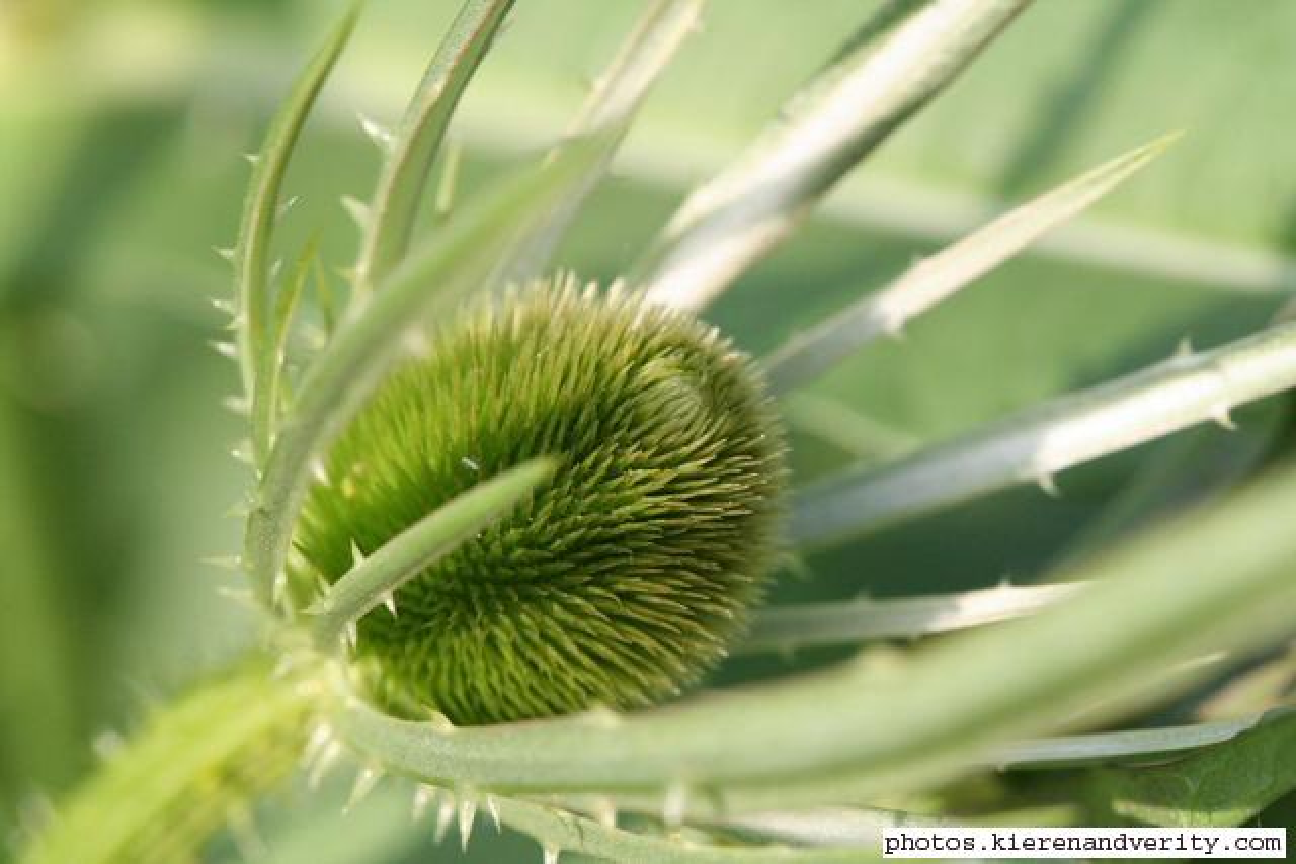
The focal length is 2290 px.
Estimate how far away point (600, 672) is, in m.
0.180
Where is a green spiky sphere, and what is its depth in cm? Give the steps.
Location: (580, 535)
Opposite edges: (357, 652), (754, 373)
Apparent size = sqrt((754 - 357)**2 + (652 - 373)**2) = 485 px
True size ~ 3.8 cm
Depth = focal length * true size / apparent size = 2290 * 3.8 / 485 = 17.9 cm
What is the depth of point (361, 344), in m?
0.144
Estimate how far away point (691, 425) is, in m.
0.177
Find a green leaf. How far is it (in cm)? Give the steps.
Location: (385, 344)
Opposite edges: (244, 555), (596, 138)
Apparent size = sqrt((596 - 244)**2 + (555 - 138)**2) = 546 px
True size ~ 3.4 cm
Depth = focal length * true size / apparent size = 2290 * 3.4 / 546 = 14.3 cm
